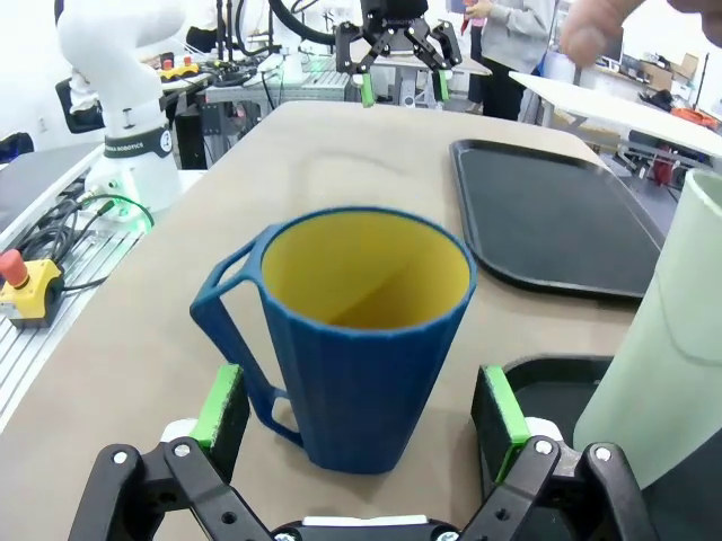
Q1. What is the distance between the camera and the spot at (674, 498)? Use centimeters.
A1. 16.8 cm

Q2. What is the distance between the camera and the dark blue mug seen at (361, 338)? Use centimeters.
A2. 11.6 cm

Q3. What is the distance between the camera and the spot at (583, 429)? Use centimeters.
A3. 19.5 cm

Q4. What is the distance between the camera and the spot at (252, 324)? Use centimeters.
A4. 27.9 cm

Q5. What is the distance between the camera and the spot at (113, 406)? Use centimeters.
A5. 21.3 cm

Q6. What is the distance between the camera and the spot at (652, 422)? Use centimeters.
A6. 13.9 cm

